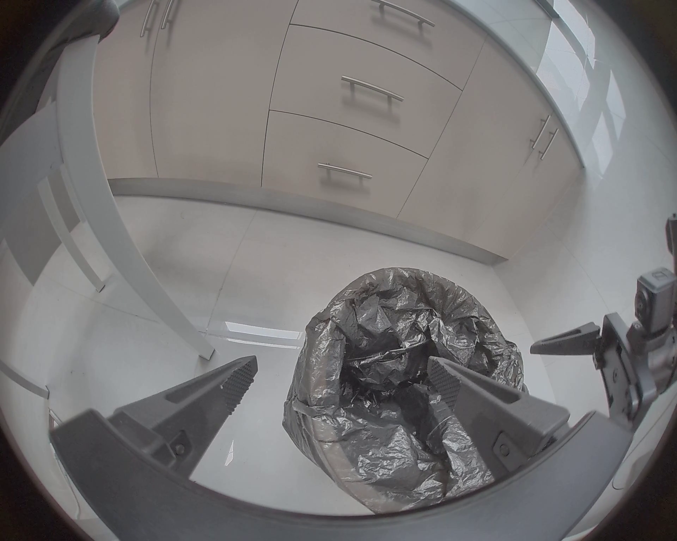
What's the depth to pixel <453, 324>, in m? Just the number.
0.195

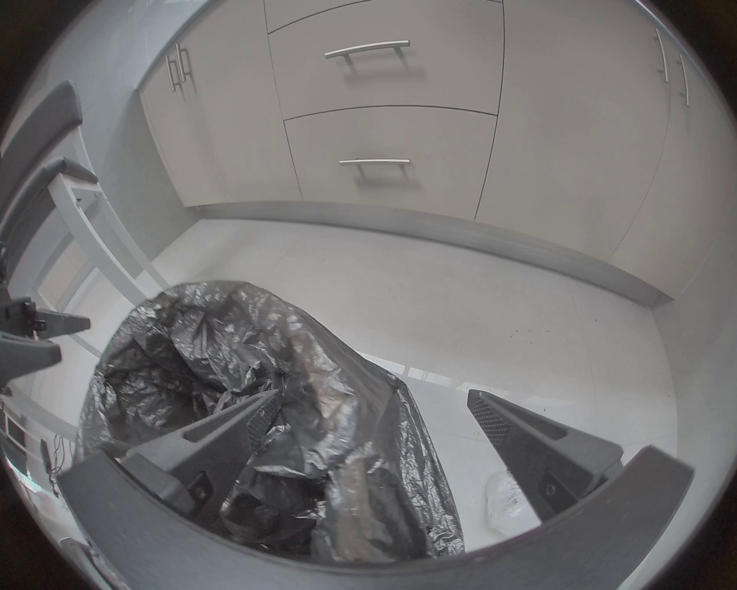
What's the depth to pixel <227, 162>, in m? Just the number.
0.487

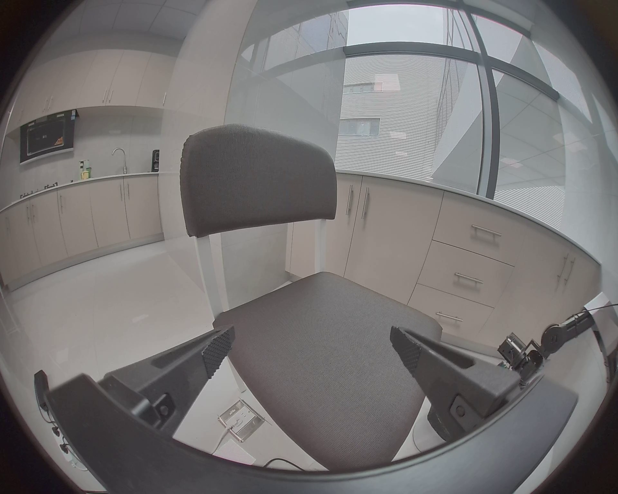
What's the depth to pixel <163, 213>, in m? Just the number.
1.179

